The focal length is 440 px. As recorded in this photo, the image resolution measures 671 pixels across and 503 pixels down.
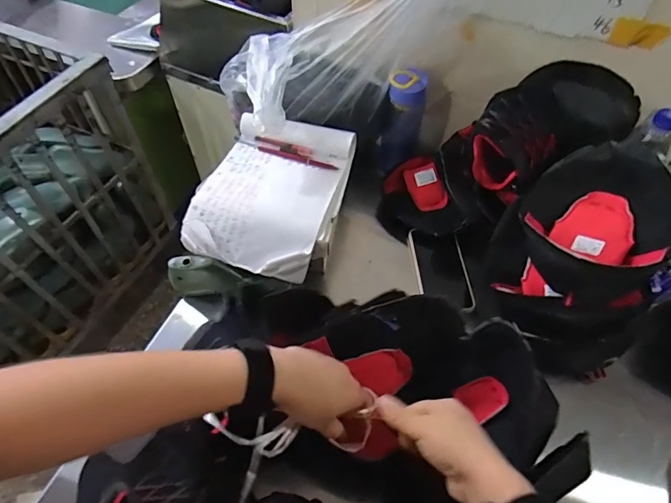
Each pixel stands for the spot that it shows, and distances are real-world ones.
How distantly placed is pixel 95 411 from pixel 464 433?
273mm

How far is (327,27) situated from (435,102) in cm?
22.8

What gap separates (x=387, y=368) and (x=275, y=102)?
0.417 m

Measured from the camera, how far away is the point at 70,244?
1.102m

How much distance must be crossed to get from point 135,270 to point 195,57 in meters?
0.649

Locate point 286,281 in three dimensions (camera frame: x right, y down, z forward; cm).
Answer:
(-7.2, 4.4, 65.1)

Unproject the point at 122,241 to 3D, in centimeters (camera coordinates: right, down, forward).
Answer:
(-62.3, -3.0, 129.0)

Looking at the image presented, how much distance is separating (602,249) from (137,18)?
1.361m

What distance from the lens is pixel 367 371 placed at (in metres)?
0.463

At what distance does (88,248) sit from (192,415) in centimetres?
108.3

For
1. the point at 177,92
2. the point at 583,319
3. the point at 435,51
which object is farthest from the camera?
the point at 177,92

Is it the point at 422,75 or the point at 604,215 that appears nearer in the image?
the point at 604,215

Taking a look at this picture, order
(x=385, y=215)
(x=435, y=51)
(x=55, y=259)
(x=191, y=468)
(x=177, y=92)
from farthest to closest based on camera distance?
(x=177, y=92), (x=55, y=259), (x=385, y=215), (x=435, y=51), (x=191, y=468)

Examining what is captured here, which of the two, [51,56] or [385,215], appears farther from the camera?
[51,56]

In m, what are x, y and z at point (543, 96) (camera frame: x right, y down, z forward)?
(0.281, -0.209, 0.594)

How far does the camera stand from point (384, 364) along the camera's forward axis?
471mm

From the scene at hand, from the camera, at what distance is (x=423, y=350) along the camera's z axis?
19.23 inches

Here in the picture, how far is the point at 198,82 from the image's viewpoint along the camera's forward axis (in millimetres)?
1137

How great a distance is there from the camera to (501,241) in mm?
661

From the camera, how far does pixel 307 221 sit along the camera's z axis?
65.4cm

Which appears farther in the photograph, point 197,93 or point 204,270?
point 197,93

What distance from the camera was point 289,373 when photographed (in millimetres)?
356

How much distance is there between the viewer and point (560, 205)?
632mm
